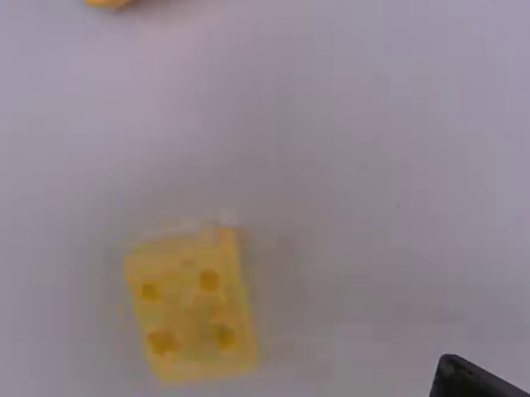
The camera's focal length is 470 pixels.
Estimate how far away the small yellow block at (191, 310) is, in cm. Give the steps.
Actual size ≈ 4.4 cm
Opposite edges: (177, 232), (204, 378)
Size in pixels = √((204 − 177)² + (378 − 232)²) = 148 px
Depth = focal length × actual size / size in pixels = 470 × 4.4 / 148 = 14.0 cm
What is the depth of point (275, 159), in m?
0.137
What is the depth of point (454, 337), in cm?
14.6
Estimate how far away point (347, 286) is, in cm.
14.5
